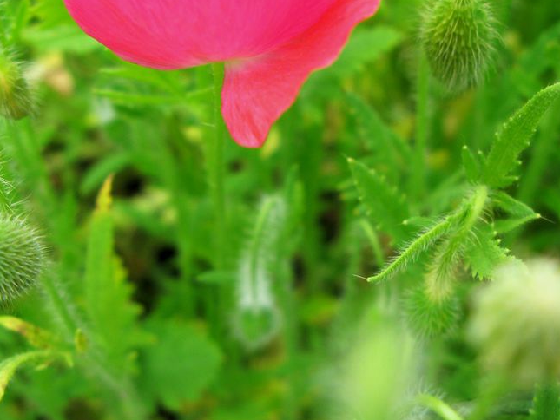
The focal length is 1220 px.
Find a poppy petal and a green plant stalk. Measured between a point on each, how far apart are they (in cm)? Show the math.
Poppy petal: at (355, 4), depth ≈ 22.6 cm
Green plant stalk: at (219, 192), depth ≈ 28.4 cm
Offset in the image plane ≈ 4.5 cm
Depth offset = 28.4 − 22.6 = 5.8 cm
Distance = √(offset in the image plane² + depth offset²) = √(4.5² + 5.8²) = 7.3 cm
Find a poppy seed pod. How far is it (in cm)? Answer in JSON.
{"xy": [457, 41], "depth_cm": 24.3}
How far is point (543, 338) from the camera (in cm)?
17.0
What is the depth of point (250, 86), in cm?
23.4
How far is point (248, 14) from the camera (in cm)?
22.0
